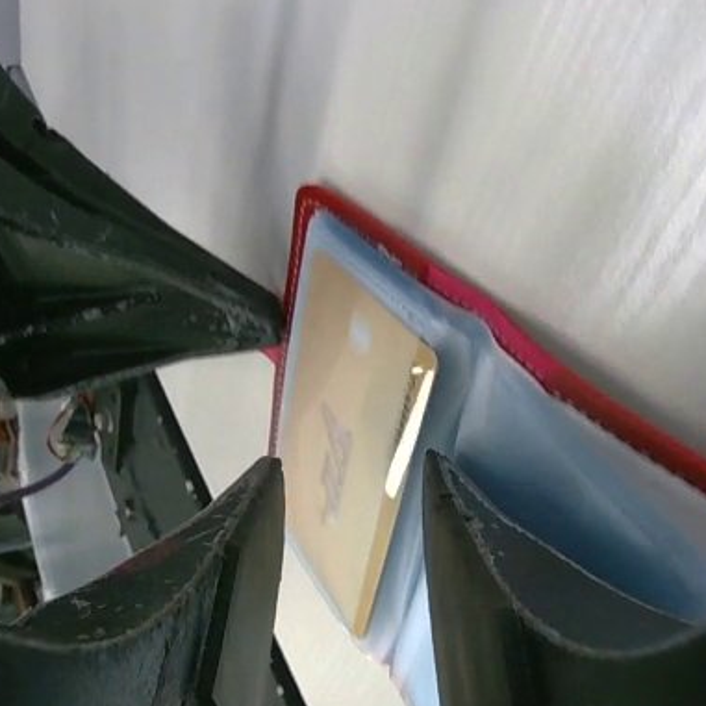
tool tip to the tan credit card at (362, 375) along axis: 2.6 cm
